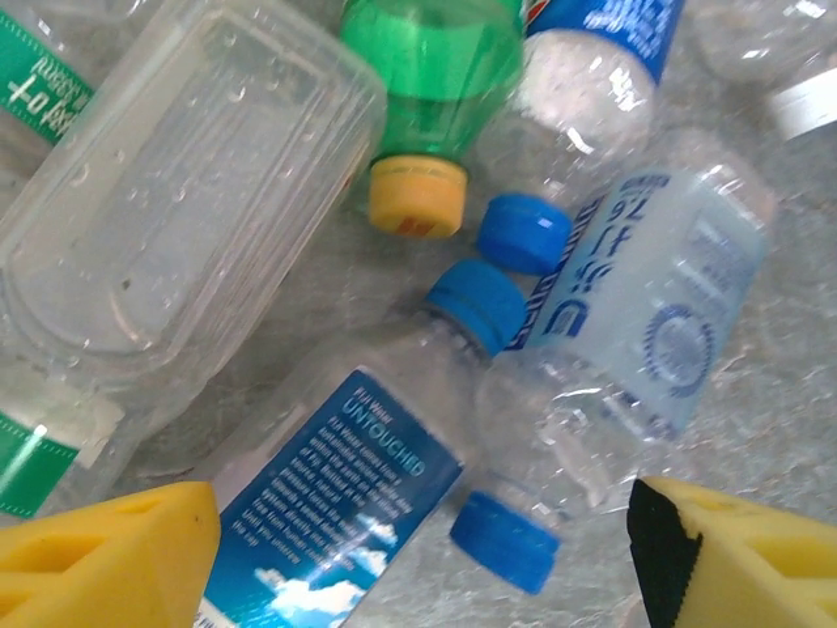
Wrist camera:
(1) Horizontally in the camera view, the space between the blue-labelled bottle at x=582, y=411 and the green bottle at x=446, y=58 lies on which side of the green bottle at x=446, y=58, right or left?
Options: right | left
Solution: right
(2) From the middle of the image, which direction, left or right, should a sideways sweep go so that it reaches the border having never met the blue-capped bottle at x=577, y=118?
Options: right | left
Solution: left
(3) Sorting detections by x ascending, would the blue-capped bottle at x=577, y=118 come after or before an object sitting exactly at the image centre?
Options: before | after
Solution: after
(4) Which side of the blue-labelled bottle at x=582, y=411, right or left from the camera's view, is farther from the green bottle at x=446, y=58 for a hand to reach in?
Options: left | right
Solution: right
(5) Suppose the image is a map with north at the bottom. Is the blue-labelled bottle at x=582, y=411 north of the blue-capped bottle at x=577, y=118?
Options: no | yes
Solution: yes
